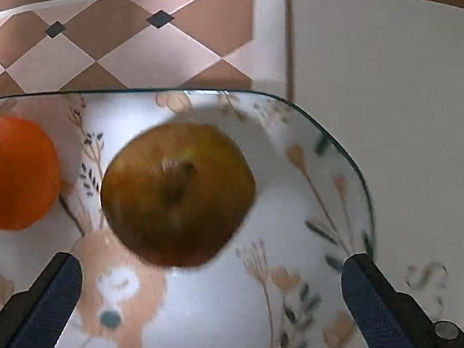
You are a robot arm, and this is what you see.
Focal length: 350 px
Does the brownish-yellow apple at column 177, row 194 stretch wider than 2 cm?
(A) Yes
(B) No
-> (A)
So how far away from us is the checkered tile counter at column 111, row 43 in this picture?
(A) 21.1 cm
(B) 38.1 cm
-> (A)
Can you estimate how far the checkered tile counter at column 111, row 43 is from the brownish-yellow apple at column 177, row 194?
(A) 20.4 cm
(B) 13.3 cm
(C) 31.5 cm
(D) 8.6 cm
-> (B)
